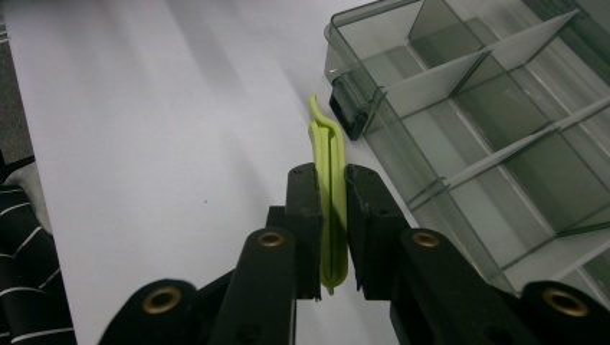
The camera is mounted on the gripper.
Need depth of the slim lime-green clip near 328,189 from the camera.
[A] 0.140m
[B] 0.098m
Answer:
B
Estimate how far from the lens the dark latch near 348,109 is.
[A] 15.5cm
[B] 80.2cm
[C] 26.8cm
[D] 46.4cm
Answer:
A
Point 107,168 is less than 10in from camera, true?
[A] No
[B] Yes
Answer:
B
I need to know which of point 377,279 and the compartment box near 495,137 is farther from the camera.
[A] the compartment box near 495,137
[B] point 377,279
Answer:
A
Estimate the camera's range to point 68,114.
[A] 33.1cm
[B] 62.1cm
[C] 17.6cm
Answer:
C
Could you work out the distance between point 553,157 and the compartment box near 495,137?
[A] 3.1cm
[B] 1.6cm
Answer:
A
